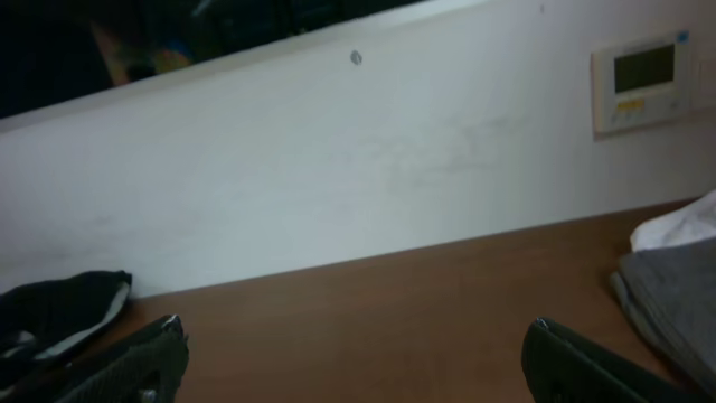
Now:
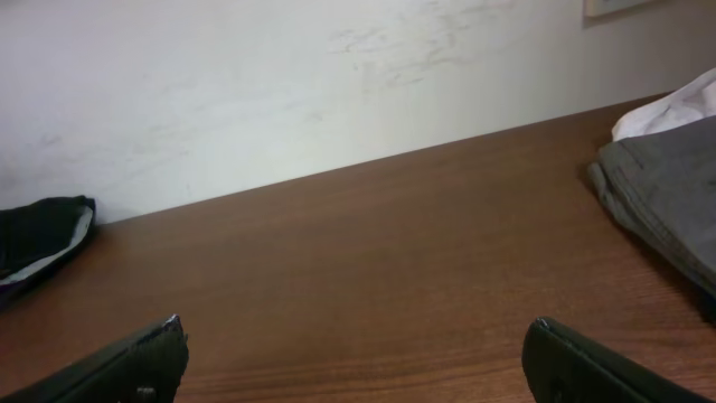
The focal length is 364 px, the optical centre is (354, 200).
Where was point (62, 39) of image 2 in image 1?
[131, 136]
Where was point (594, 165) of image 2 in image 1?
[615, 274]
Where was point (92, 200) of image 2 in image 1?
[129, 276]
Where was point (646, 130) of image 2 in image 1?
[663, 242]
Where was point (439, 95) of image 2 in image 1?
[460, 195]
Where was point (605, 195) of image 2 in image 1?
[628, 305]
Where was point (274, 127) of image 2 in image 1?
[306, 217]
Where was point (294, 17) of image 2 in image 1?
[332, 124]
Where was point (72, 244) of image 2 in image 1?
[106, 319]
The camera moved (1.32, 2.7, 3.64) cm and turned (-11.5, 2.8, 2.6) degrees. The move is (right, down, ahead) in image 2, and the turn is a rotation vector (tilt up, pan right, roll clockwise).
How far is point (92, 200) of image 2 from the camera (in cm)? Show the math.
Same point in image 1: (129, 276)
Lens distortion: small
With the camera's turn undone = (129, 276) rotated by (11.5, -2.8, -2.6) degrees = (112, 214)
Parallax in x = 112 − 92 = 20 px
Pixels from centre = 112 − 354 = -242 px
Depth = (focal length × move right − pixels from centre × move ahead) ÷ parallax = (364 × 1.32 − (-242) × 3.64) ÷ 20 = (480.48 − (-880.88)) ÷ 20 = 1361.36 ÷ 20 = 68.1 cm
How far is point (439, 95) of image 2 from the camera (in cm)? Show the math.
Same point in image 1: (460, 195)
Lens distortion: small
With the camera's turn undone = (460, 195) rotated by (11.5, -2.8, -2.6) degrees = (441, 117)
Parallax in y = 117 − 95 = 22 px
Pixels from centre = 117 − 200 = -83 px
Depth = (focal length × move down − pixels from centre × move ahead) ÷ parallax = (364 × 2.7 − (-83) × 3.64) ÷ 22 = (982.8 − (-302.12)) ÷ 22 = 1284.92 ÷ 22 = 58.4 cm
